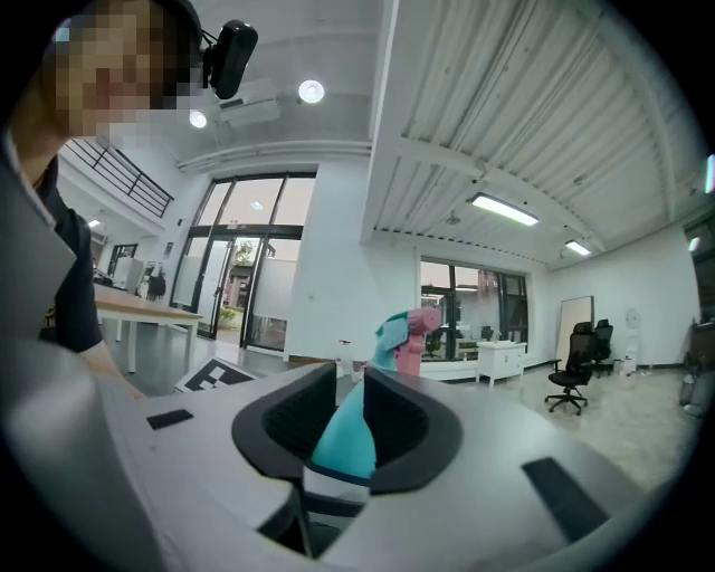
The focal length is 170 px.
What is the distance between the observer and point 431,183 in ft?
6.043

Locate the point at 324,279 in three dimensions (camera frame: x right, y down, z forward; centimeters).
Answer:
(-51.8, -5.1, 296.6)

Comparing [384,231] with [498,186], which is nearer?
[498,186]

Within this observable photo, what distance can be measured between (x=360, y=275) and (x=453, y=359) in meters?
2.565

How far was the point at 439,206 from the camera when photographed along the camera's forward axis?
7.282ft

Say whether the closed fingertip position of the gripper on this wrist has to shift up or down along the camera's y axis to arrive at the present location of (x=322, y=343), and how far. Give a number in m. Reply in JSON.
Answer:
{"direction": "down", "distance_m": 1.004}

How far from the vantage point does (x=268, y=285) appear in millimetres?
3180

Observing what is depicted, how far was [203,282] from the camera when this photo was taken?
317.6cm

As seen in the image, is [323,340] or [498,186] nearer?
[498,186]

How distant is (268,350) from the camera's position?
292.8 cm

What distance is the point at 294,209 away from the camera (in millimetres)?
3420

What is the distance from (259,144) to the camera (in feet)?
9.520

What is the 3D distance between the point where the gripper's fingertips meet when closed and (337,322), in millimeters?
2847

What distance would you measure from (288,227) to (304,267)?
1043 millimetres

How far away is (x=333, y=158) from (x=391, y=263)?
2.707m

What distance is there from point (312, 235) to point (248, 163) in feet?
8.753

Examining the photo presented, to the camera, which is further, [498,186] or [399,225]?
[399,225]

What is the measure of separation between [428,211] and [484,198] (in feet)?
3.283

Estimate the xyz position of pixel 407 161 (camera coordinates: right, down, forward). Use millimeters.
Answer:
(606, -1373, 1621)

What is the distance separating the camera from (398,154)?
139.6cm

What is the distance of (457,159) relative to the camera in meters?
1.317

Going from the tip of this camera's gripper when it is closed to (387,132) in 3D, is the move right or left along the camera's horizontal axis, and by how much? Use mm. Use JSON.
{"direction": "right", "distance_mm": 313}

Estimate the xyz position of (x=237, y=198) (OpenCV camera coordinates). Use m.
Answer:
(-2.911, -2.119, 3.480)

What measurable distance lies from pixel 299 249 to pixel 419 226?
7.264 feet

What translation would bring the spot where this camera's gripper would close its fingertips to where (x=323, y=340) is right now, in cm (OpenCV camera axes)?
(-51.7, 94.5, 271.1)
